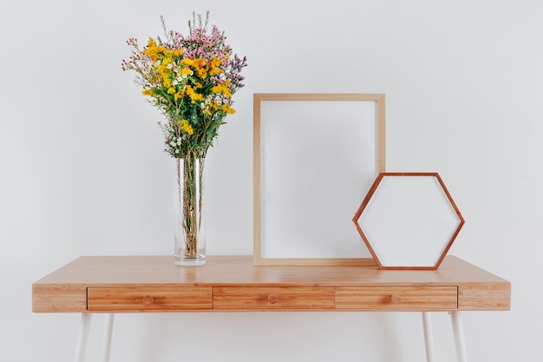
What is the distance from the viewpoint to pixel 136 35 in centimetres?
237

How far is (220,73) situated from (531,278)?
147 cm

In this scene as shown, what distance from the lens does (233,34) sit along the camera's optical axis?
7.79ft

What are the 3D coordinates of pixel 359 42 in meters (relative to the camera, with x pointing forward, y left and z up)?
(2.39, -0.34, 0.54)

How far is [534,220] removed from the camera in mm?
2416

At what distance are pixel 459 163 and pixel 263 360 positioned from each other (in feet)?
3.58

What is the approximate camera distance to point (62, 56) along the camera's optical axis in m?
2.37

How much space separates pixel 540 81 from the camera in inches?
95.1

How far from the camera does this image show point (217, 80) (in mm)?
1914

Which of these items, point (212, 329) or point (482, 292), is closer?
point (482, 292)

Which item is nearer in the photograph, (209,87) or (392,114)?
(209,87)

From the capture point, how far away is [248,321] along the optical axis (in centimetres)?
239

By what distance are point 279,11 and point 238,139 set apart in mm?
521

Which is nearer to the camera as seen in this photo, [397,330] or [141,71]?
[141,71]

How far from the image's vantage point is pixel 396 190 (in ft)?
6.53

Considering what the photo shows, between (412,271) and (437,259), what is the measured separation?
92mm

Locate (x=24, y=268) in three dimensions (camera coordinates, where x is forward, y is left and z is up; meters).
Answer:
(2.37, 0.96, -0.34)

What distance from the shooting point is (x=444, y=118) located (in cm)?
240

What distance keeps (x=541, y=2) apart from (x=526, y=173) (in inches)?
26.8

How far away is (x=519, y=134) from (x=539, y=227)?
37 centimetres

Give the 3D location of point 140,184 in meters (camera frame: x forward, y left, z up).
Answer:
(2.38, 0.51, -0.01)
